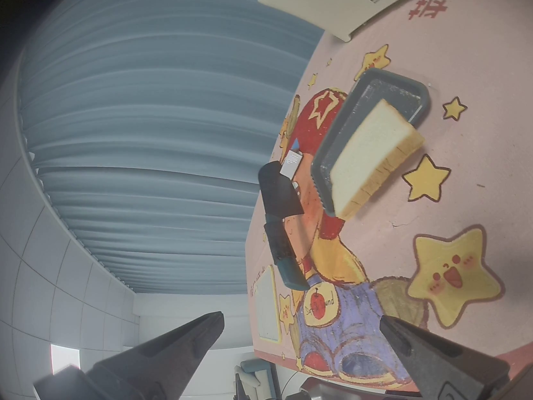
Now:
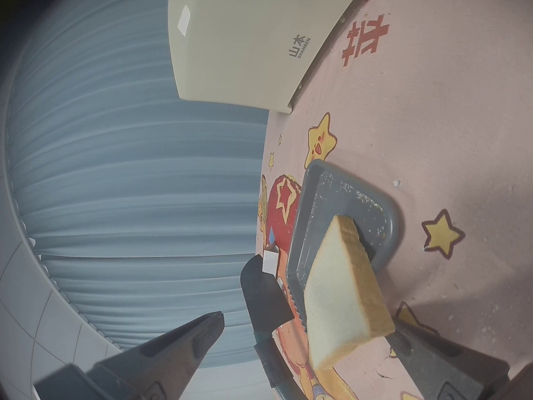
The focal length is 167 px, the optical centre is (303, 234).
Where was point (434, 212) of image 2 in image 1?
[451, 98]
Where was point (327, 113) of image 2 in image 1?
[386, 44]
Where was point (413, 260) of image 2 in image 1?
[435, 125]
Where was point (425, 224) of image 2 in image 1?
[444, 105]
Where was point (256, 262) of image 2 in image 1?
[273, 166]
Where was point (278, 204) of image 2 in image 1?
[312, 115]
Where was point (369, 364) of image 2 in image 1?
[385, 220]
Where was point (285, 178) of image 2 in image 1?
[328, 91]
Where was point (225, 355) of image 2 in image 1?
[205, 284]
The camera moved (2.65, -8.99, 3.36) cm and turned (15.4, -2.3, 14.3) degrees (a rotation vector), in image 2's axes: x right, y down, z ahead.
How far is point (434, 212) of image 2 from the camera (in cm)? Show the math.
In image 1: (451, 98)
Lens distortion: too large to triangulate
Depth ≈ 6.3 cm
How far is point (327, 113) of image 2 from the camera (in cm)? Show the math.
In image 1: (386, 44)
Lens distortion: too large to triangulate
Depth ≈ 13.1 cm
